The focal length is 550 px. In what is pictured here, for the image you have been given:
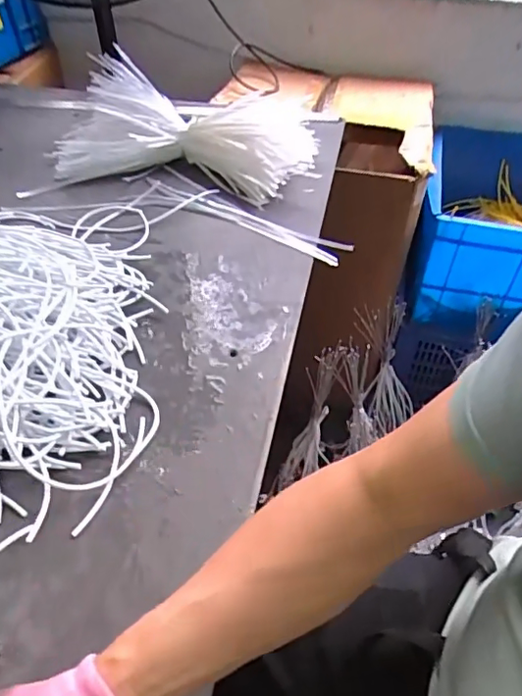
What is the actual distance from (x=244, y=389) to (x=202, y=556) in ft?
0.640

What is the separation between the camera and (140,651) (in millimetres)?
344

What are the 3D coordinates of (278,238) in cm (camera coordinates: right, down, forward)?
(2.6, -16.4, 82.5)

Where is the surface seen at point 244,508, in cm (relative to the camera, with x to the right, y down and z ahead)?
(-1.5, 15.3, 52.7)

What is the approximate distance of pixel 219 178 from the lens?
3.022ft

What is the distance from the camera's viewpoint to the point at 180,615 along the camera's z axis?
0.354 m

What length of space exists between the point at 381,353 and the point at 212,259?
0.571 meters

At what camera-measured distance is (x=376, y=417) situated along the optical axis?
1.315 meters

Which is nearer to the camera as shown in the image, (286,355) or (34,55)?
(286,355)

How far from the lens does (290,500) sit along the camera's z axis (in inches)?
15.19

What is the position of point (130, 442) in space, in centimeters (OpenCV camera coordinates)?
(-13.4, 9.7, 56.3)

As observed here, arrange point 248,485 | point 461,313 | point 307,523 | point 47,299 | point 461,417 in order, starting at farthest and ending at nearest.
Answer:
point 461,313, point 47,299, point 248,485, point 307,523, point 461,417

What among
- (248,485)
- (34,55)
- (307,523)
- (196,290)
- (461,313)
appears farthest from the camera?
(34,55)

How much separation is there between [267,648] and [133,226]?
0.639 metres

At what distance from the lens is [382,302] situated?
3.937 feet

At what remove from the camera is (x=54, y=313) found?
2.042 ft

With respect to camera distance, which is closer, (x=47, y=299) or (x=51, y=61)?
(x=47, y=299)

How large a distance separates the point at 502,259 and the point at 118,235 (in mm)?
778

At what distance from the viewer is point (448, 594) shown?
1.543ft

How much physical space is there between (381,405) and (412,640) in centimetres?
89.0

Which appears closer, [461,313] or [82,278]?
[82,278]

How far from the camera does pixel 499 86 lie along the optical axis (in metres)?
1.255

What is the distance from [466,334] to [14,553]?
3.572 feet
